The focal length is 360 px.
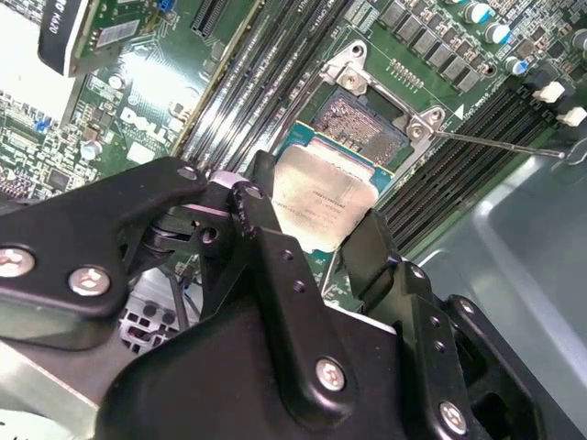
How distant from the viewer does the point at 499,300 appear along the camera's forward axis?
184 mm

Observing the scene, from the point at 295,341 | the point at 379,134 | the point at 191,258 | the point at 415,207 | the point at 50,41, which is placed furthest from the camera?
the point at 191,258

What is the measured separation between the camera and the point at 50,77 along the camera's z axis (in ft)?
0.598

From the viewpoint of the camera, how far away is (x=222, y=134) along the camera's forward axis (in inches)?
7.97

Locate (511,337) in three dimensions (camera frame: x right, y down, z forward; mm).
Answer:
(103, 57, 169)

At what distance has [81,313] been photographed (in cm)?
5.7

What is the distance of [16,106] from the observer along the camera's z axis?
0.645 feet

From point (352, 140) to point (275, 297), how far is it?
0.479ft

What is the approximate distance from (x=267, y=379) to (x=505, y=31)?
0.186 meters

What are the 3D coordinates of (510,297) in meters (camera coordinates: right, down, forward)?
(0.109, 0.040, 0.179)

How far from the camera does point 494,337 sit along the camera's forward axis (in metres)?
0.105

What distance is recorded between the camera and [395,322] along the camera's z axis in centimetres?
10.1

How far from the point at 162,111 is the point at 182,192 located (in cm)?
11.7

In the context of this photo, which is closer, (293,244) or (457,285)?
(293,244)

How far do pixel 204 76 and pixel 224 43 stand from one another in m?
0.020

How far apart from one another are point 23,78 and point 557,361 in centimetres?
28.2

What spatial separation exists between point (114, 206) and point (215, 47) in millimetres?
128

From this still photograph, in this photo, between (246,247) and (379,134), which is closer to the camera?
(246,247)

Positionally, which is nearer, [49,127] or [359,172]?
[359,172]

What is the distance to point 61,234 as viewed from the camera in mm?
68

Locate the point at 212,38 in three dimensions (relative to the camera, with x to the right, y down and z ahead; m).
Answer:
(-0.039, -0.088, 0.177)

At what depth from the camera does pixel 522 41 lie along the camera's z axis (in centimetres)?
17.7

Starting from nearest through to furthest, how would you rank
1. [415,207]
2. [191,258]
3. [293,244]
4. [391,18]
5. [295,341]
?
[295,341]
[293,244]
[391,18]
[415,207]
[191,258]
